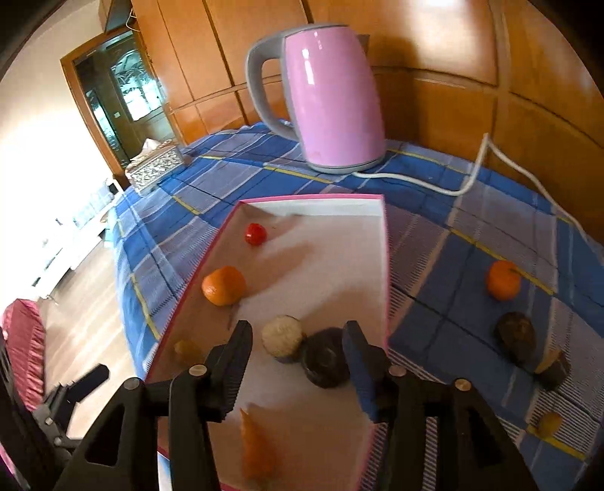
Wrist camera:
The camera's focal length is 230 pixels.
**Question:** What's the depth to the point at x=185, y=228? A rough figure will do. Reply in plain English.
**Answer:** 0.36 m or so.

**Question:** What's the depth to the point at x=318, y=326? A rough figure will do. Reply in plain English.
**Answer:** 0.19 m or so.

**Question:** What's the depth to the point at x=296, y=159? A rough figure will do. Reply in plain English.
**Answer:** 0.42 m or so.

**Question:** What's the depth to the point at x=171, y=362? A rough figure will do. Reply in plain English.
**Answer:** 0.19 m or so.

